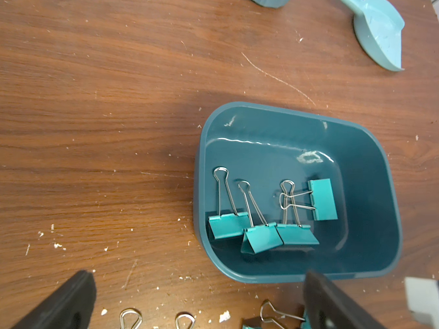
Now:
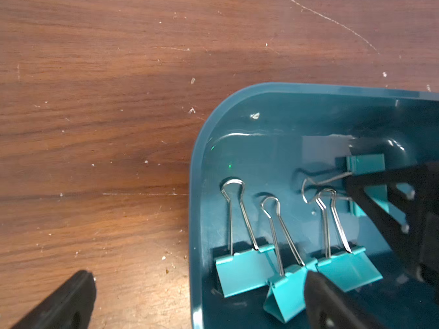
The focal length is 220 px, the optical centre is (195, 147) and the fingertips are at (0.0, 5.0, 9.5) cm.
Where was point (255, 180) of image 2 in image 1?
[235, 170]
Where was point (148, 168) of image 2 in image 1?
[170, 159]
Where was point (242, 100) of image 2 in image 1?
[226, 109]
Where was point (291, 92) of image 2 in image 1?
[255, 107]
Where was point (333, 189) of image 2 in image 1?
[287, 181]
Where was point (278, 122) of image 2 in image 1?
[250, 133]
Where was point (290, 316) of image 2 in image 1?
[259, 250]
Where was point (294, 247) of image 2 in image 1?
[261, 215]
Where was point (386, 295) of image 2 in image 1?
[325, 256]
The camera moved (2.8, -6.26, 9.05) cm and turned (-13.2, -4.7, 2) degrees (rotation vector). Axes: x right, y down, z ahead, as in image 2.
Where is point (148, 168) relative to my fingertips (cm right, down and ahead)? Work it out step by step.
In image 1: (170, 159)
Lens distortion: small
With the camera's turn undone = (170, 159) rotated by (13.2, 4.7, -2) degrees = (188, 109)
Parallax in y = 109 − 168 = -59 px
Pixels from centre = 109 − 147 = -38 px
Depth = (focal length × move down − pixels from centre × move ahead) ÷ parallax = (220 × (-6.26) − (-38) × 9.05) ÷ (-59) = (-1377.2 − (-343.9)) ÷ (-59) = -1033.3 ÷ (-59) = 17.5 cm
Right of the camera ≈ -3.8 cm
Down from the camera ≈ 1.5 cm
Offset = (right, down, depth) − fingertips = (-3.8, 1.5, 17.5) − (0.0, 5.0, 9.5) = (-3.8, -3.5, 8.0) cm
Between the fingers? no
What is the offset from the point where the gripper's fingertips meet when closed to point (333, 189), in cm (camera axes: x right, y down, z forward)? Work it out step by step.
In image 1: (287, 181)
Lens distortion: small
With the camera's turn undone = (287, 181) rotated by (13.2, 4.7, -2) degrees = (309, 127)
Parallax in y = 127 − 189 = -62 px
Pixels from centre = 127 − 147 = -20 px
Depth = (focal length × move down − pixels from centre × move ahead) ÷ parallax = (220 × (-6.26) − (-20) × 9.05) ÷ (-62) = (-1377.2 − (-181)) ÷ (-62) = -1196.2 ÷ (-62) = 19.3 cm
Right of the camera ≈ 12.0 cm
Down from the camera ≈ 3.4 cm
Offset = (right, down, depth) − fingertips = (12.0, 3.4, 19.3) − (0.0, 5.0, 9.5) = (12.0, -1.6, 9.8) cm
Between the fingers? no
